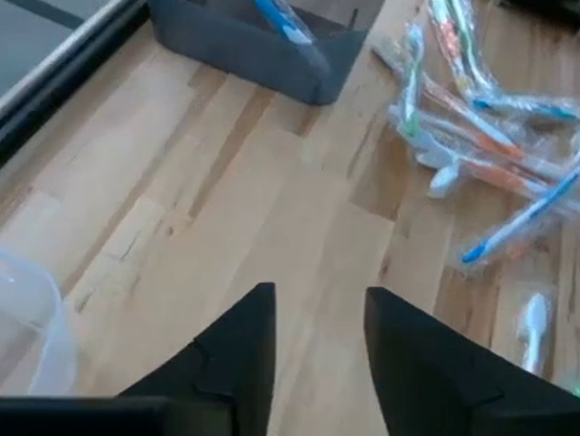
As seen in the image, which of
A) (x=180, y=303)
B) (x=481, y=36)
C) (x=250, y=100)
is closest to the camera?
(x=180, y=303)

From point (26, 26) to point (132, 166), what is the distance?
1.697 meters

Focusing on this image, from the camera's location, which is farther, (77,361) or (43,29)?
(43,29)

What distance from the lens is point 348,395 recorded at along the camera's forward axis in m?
0.279

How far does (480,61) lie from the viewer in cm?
47.7

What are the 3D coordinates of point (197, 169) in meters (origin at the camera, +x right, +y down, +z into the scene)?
(-0.070, -0.037, 0.351)

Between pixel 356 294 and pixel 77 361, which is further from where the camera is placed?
pixel 356 294

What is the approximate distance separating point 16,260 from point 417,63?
37.1cm

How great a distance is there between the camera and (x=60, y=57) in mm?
367

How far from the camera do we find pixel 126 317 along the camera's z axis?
11.09 inches

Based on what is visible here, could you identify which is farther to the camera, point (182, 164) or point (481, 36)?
point (481, 36)

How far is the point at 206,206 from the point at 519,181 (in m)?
0.247

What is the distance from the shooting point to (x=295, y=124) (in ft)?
1.294

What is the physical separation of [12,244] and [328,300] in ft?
0.693

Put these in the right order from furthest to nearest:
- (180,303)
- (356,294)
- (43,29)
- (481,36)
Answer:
1. (43,29)
2. (481,36)
3. (356,294)
4. (180,303)

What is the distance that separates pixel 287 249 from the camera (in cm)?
32.7

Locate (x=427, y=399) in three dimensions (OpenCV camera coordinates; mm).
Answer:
(22, 28, 71)

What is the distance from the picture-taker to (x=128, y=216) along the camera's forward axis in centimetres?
31.9

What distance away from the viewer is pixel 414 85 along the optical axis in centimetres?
39.5

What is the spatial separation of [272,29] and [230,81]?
70 millimetres

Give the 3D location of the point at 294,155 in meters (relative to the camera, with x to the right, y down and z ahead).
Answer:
(0.003, -0.050, 0.376)

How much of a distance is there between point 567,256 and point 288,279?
227 millimetres

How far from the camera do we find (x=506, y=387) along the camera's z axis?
0.061 metres
